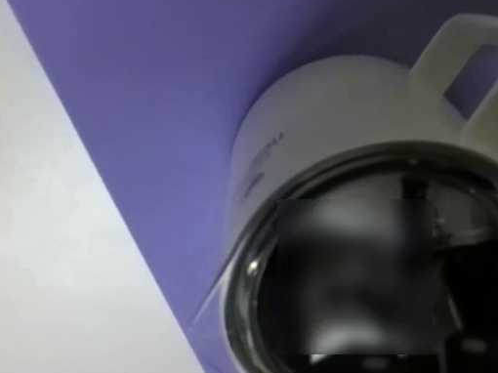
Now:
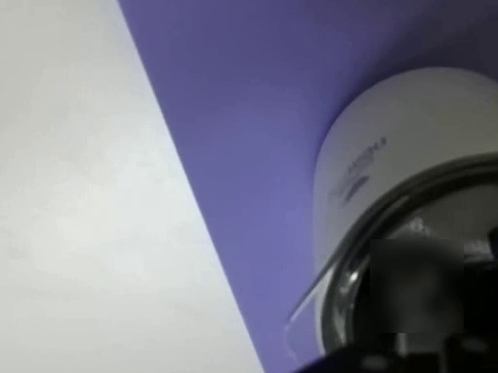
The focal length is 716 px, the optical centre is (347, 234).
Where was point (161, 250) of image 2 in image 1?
[86, 255]
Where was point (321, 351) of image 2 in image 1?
[227, 351]
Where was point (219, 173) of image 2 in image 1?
[136, 174]
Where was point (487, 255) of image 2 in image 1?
[385, 245]
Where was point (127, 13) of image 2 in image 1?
[23, 18]
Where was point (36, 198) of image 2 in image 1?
out of view
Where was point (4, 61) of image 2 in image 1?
out of view
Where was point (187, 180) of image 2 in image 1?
[105, 183]
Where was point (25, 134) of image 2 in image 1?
out of view
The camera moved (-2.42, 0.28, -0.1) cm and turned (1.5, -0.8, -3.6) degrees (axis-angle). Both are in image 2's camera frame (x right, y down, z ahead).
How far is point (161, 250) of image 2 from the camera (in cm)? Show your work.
Same point in image 1: (86, 255)
Lens distortion: small
Without the rotation = (86, 255) rotated by (-1.5, 0.8, 3.6) degrees = (96, 258)
Shift in x = 96 - 161 = -65 px
Pixels from centre = 96 - 347 = -251 px
Depth = (focal length * move right - pixels from centre * move ahead) / shift = (716 * (-2.42) - (-251) * (-0.1)) / (-65) = (-1732.72 - 25.1) / (-65) = -1757.82 / (-65) = 27.0 cm
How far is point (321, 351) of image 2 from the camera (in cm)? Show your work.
Same point in image 1: (227, 351)
Lens distortion: small
Without the rotation = (227, 351) rotated by (-1.5, 0.8, 3.6) degrees = (229, 363)
Shift in x = 229 - 321 = -92 px
Pixels from centre = 229 - 347 = -118 px
Depth = (focal length * move right - pixels from centre * move ahead) / shift = (716 * (-2.42) - (-118) * (-0.1)) / (-92) = (-1732.72 - 11.8) / (-92) = -1744.52 / (-92) = 19.0 cm
